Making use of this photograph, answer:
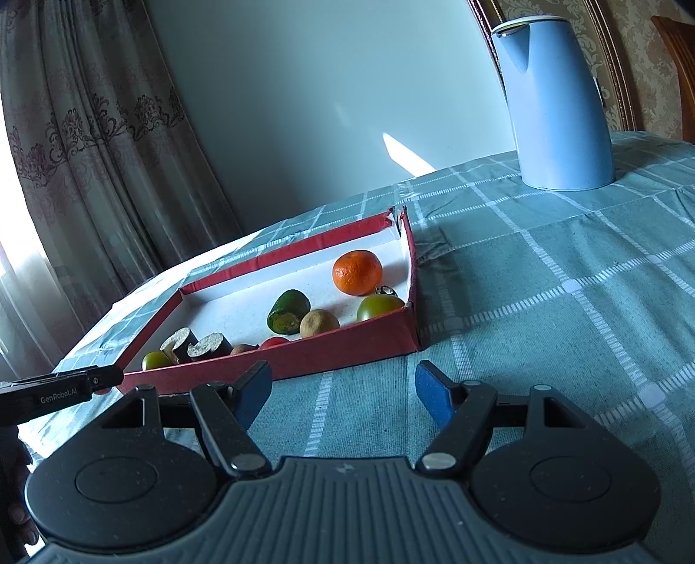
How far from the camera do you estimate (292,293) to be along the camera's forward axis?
27.0 cm

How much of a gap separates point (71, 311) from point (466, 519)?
1.085 m

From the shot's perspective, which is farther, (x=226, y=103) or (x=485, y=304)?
(x=226, y=103)

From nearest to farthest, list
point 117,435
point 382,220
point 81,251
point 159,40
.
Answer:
point 117,435
point 382,220
point 81,251
point 159,40

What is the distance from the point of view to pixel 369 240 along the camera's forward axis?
352mm

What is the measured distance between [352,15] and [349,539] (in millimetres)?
1187

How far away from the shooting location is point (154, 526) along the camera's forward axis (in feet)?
0.114

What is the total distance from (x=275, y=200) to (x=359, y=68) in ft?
2.041

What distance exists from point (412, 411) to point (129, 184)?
1.206m

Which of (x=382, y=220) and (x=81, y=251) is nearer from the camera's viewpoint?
(x=382, y=220)

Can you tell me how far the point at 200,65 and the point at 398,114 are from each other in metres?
0.875

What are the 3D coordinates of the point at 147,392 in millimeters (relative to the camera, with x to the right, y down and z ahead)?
(-58, 30, 80)

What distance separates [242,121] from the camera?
112.1 cm

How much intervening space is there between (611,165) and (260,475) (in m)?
0.469

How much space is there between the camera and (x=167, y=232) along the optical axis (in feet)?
3.429

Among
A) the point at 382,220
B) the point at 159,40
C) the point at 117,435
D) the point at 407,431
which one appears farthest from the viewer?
the point at 159,40

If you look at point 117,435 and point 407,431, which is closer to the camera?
point 117,435

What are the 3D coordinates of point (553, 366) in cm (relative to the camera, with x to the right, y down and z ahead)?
(10.9, 4.0, 14.1)

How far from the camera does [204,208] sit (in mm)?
1281

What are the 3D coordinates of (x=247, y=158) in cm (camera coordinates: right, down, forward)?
(-39.4, -53.4, 120.3)

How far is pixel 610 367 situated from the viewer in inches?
4.73

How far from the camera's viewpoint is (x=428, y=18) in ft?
2.300

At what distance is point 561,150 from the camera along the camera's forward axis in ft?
0.973
